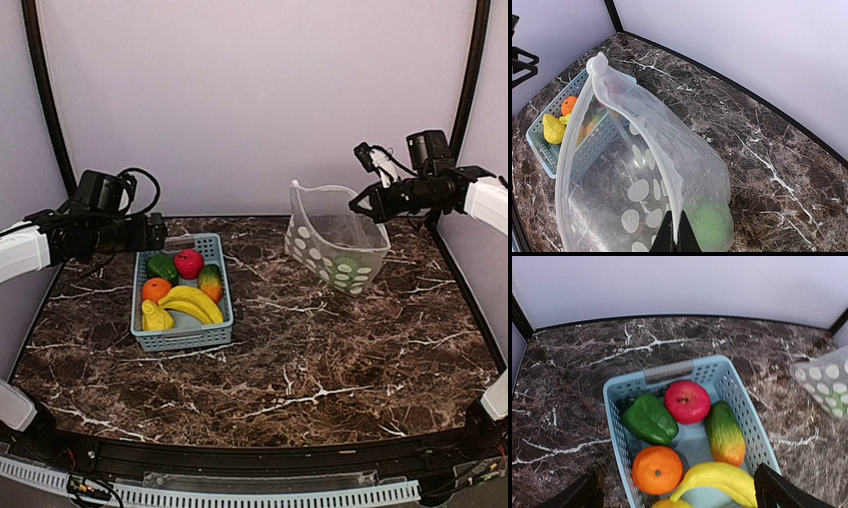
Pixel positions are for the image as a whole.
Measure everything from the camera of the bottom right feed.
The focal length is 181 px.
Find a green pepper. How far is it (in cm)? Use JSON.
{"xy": [649, 419], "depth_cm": 25.5}
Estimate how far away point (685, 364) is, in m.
0.279
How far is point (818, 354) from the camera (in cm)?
47.4
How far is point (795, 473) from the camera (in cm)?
28.9
